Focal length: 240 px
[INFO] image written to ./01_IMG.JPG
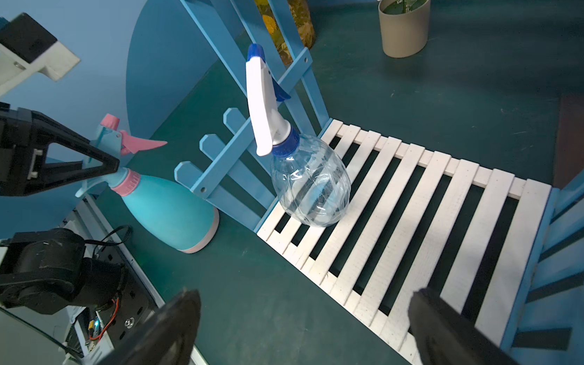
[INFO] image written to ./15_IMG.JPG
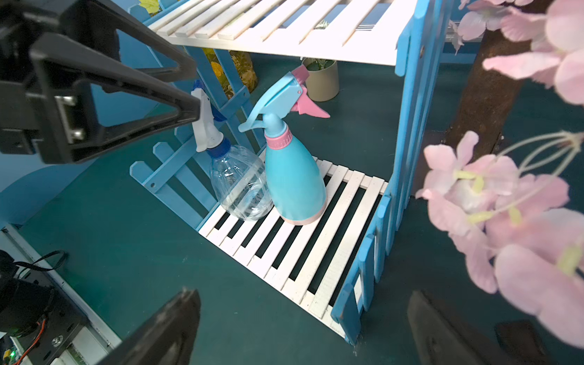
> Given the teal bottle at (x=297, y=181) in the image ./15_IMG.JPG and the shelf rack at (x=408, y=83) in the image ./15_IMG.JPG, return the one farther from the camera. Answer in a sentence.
It's the teal bottle.
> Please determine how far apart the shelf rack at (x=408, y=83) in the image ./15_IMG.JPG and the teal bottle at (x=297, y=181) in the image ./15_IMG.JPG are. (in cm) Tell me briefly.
Around 19.5 centimetres, point to point.
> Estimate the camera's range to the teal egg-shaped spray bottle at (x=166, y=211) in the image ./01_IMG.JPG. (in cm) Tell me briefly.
About 33.7 centimetres from the camera.
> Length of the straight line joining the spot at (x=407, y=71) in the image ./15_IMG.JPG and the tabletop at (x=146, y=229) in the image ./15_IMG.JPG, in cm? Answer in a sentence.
It's about 50.8 centimetres.
